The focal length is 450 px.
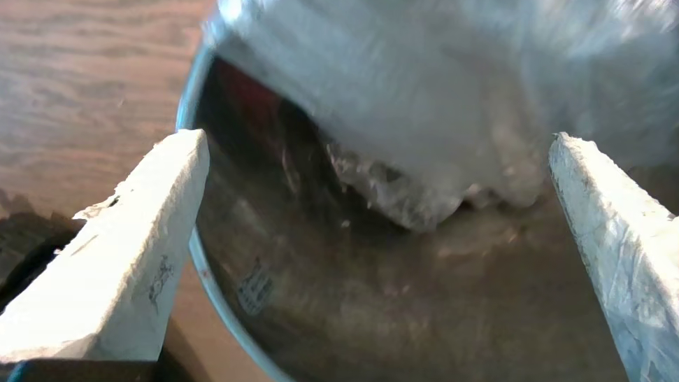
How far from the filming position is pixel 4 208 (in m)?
0.549

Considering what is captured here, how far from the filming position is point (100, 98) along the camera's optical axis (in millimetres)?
470

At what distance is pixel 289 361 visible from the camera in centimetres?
15.6

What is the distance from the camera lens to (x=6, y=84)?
482mm

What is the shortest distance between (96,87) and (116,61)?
0.039 metres

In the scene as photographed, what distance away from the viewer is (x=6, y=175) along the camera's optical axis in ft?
1.738

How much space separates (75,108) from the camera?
480mm

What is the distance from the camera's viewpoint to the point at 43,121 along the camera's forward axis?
49.3 centimetres

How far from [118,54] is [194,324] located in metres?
0.334

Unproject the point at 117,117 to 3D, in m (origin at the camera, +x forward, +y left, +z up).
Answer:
(0.475, 0.236, 0.078)

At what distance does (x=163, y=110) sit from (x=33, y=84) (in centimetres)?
14.9

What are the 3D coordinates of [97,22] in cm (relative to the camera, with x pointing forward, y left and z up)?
(44.1, 24.0, 16.8)

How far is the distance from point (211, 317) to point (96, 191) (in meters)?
0.203

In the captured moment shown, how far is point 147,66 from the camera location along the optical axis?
449mm

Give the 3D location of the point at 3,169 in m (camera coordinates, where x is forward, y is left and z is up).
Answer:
(0.527, 0.395, 0.025)

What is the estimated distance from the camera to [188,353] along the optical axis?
0.599 meters
